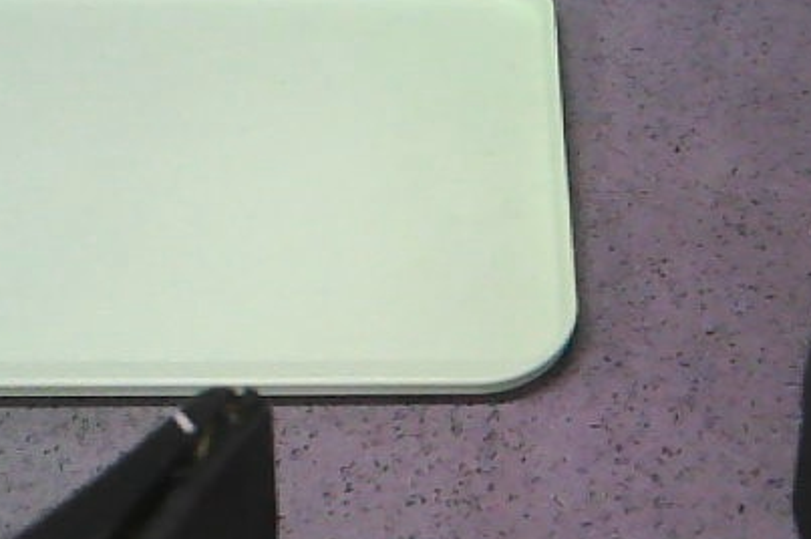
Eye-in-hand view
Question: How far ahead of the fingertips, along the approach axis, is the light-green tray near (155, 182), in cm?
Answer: 28.1cm or so.

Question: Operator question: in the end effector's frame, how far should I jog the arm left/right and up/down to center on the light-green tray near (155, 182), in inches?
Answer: It's 5.9in to the left and 2.8in down in the gripper's frame.

